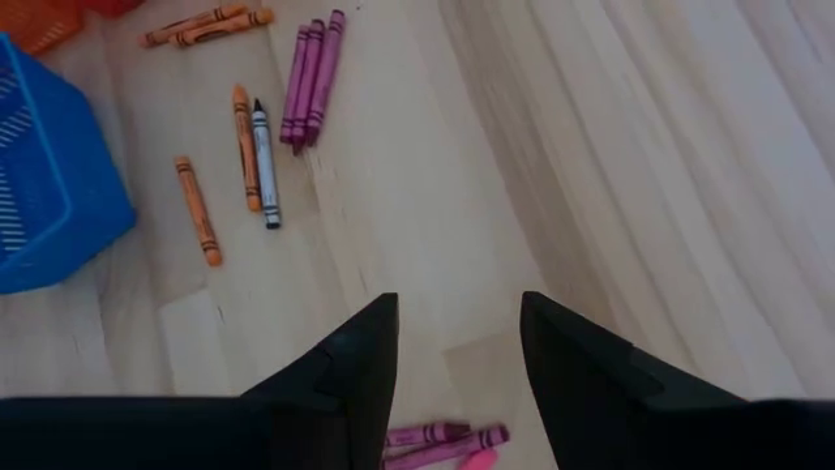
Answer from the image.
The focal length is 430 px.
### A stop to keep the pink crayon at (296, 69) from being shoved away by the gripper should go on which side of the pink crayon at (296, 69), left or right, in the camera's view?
left

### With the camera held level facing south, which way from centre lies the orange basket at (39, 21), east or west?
east

